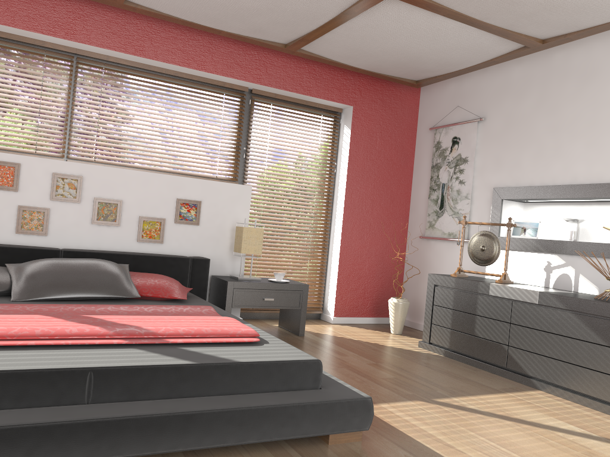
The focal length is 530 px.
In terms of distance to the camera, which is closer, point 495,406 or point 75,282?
point 495,406

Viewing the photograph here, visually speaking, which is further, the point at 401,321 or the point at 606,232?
the point at 401,321

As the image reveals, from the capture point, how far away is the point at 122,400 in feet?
6.12

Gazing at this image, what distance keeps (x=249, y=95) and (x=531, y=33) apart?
7.80 feet

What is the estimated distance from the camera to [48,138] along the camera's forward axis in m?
4.05

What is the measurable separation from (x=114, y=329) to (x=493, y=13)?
2934 mm

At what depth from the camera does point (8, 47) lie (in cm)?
389

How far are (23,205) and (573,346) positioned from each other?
3728 millimetres

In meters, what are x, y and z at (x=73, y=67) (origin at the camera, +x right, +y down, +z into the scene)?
(-1.81, -1.26, 4.13)

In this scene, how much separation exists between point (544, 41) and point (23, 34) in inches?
149

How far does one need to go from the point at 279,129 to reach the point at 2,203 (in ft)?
7.79

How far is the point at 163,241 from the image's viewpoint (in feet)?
13.8

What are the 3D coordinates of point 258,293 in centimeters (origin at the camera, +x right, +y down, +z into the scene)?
(-36, 51, 411)

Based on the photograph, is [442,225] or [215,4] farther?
[442,225]

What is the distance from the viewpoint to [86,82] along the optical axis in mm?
4152

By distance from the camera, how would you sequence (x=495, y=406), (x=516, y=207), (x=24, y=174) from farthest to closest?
(x=516, y=207), (x=24, y=174), (x=495, y=406)

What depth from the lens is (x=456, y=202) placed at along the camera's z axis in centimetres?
485

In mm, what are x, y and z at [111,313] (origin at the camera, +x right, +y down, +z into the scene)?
(-994, 435, 2709)

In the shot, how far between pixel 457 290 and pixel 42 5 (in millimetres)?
3715

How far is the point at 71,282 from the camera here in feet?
10.3

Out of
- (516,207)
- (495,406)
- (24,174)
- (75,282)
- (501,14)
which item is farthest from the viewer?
(516,207)

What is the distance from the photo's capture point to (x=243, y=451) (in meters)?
1.98

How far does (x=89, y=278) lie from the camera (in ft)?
10.5
